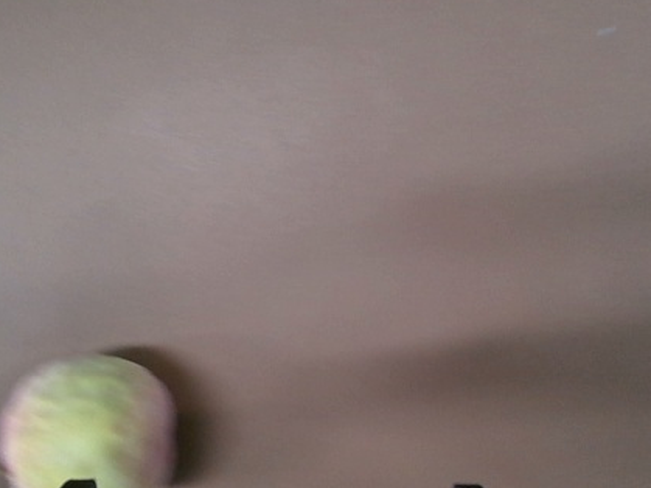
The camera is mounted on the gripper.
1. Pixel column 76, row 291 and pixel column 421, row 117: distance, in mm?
195 millimeters.
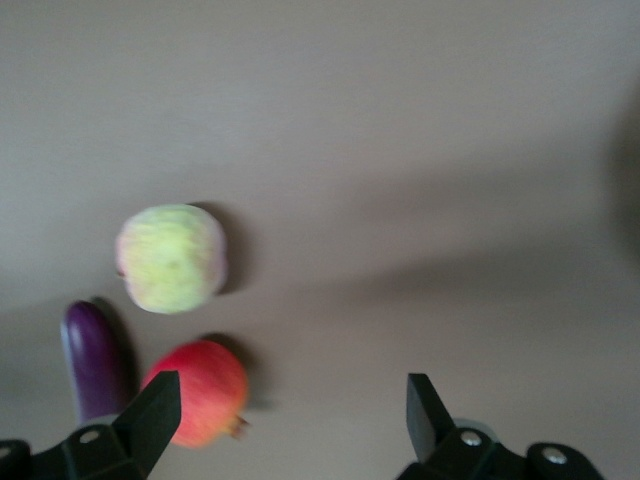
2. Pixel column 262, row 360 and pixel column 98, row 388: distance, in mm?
140 millimeters.
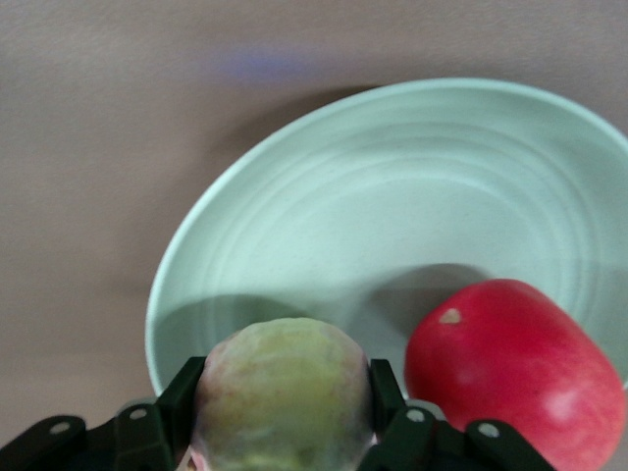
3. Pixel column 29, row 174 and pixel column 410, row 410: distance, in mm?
167 millimeters.
